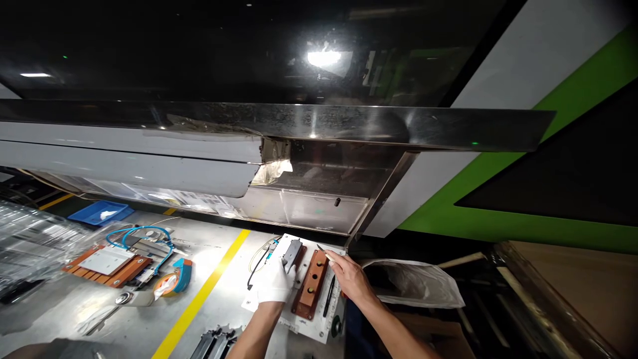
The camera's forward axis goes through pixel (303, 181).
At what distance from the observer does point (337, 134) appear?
0.145 m

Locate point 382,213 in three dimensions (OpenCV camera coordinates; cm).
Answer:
(27.2, 14.6, 54.0)

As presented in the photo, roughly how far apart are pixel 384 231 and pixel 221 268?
2.536ft

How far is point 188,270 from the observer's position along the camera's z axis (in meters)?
0.709

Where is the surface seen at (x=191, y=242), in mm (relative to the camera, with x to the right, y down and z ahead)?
(-601, 438, 843)

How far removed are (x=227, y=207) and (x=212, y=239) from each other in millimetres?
367

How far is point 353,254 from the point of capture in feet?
5.082

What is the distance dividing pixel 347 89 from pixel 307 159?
2.819 ft

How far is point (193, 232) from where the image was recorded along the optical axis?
89.1 centimetres

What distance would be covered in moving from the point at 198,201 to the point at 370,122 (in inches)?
30.69

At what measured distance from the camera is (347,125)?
0.461ft

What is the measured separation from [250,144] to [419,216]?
2.709 feet

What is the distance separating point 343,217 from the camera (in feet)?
1.845

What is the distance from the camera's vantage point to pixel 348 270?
14.80 inches

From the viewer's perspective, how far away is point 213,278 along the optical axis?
0.706 m

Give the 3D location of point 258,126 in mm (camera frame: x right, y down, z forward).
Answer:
(-45, -72, 157)

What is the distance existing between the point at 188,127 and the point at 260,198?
0.414 m

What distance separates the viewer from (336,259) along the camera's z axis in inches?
16.32
